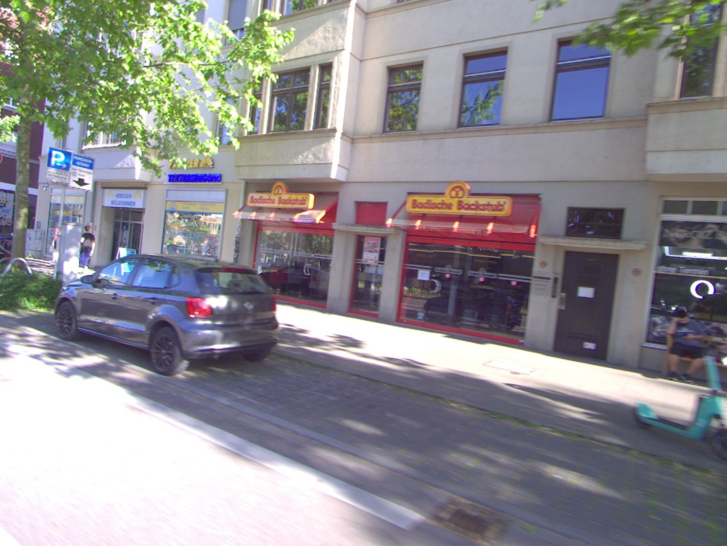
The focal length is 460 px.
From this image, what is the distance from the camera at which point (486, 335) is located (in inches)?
432

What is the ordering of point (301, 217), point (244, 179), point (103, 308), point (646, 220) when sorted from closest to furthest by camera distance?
point (103, 308) → point (646, 220) → point (301, 217) → point (244, 179)

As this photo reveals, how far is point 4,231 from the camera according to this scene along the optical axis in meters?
33.5

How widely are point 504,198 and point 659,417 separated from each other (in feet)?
17.7

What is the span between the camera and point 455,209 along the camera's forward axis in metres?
10.7

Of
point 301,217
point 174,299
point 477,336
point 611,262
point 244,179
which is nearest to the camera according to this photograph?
point 174,299

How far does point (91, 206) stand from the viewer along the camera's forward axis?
21365 mm

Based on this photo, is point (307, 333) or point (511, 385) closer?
point (511, 385)

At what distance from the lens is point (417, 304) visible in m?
14.8

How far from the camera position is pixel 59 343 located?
7.07 meters

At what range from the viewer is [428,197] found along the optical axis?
36.4 ft

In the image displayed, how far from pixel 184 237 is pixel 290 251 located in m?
3.93

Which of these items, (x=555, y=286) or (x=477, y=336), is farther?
(x=477, y=336)

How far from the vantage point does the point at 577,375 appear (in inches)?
314

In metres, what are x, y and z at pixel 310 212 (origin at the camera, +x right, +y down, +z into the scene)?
(-1.51, -1.67, 13.47)

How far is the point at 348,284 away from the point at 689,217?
8310mm

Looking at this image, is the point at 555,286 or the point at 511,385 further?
the point at 555,286

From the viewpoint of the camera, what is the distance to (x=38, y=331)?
773 cm

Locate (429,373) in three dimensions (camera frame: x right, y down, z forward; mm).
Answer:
(1044, 1517, 7189)

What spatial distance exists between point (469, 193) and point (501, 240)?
1385 millimetres

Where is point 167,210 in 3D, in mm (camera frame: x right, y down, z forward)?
(-7536, -2312, 18184)

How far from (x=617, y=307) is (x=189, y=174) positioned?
14940 mm

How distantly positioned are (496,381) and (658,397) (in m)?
2.56
